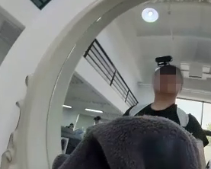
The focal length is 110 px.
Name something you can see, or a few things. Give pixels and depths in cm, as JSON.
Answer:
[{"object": "cloth", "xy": [133, 148], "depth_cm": 7.8}]

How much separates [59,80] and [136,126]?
0.681 ft

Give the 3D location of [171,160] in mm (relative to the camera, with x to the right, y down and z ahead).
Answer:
(50, 56, 65)

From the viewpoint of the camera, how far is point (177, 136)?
2.81 inches

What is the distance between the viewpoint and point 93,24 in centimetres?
30.7

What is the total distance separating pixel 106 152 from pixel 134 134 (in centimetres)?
2.8

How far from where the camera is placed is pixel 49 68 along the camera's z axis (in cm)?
23.8

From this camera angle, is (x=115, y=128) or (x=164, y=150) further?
(x=115, y=128)

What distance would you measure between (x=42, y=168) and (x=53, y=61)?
7.79 inches

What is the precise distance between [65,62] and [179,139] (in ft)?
0.855

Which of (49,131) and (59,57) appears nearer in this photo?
(49,131)

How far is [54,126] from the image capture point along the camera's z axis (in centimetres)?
20.7

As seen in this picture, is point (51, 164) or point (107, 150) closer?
point (107, 150)

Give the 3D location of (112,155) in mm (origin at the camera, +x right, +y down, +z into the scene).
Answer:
(4, 57, 82)

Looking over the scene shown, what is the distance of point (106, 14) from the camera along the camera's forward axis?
317 mm

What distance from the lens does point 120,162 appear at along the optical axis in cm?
7.7

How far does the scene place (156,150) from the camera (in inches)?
2.81

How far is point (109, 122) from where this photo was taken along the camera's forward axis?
9.8 centimetres
